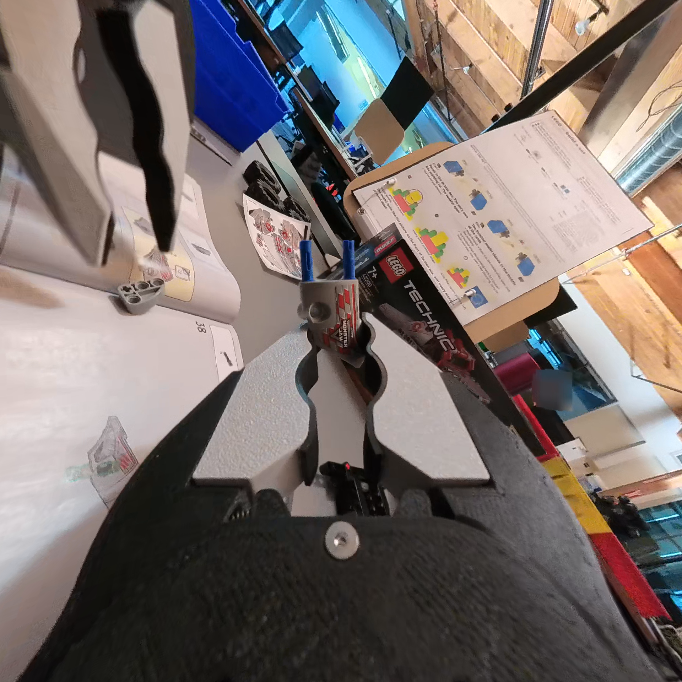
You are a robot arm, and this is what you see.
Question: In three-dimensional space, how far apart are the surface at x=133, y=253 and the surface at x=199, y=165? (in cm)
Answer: Approximately 22.9 centimeters.

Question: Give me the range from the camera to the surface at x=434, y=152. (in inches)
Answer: Close to 19.7 inches.

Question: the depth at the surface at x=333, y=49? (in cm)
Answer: Depth: 488.0 centimeters.

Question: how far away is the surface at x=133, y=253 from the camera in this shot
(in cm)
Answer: 16.8 centimeters from the camera.

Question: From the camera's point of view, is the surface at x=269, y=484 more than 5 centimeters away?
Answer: Yes.

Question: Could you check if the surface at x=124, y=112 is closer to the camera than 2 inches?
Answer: No.

